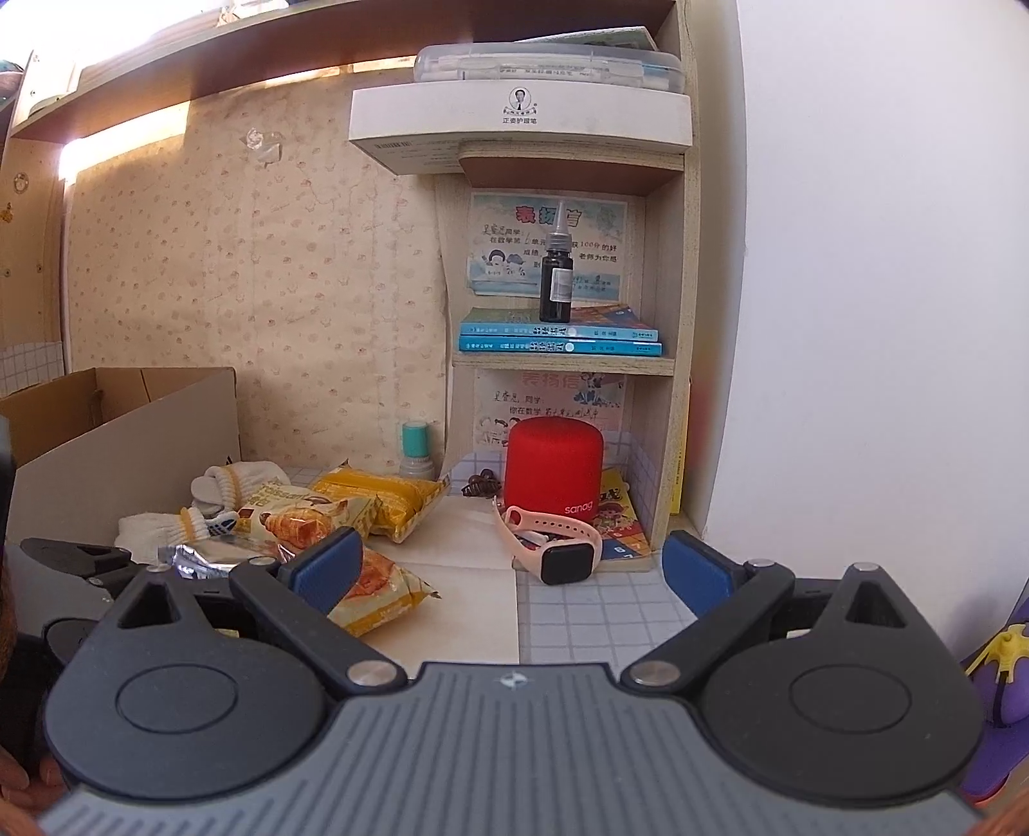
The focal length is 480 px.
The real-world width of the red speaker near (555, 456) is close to 2.9 inches.
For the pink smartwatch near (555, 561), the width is 2.8 inches.
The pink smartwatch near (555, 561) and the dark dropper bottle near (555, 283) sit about 7.9 inches from each other.
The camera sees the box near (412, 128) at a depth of 10.6 inches.
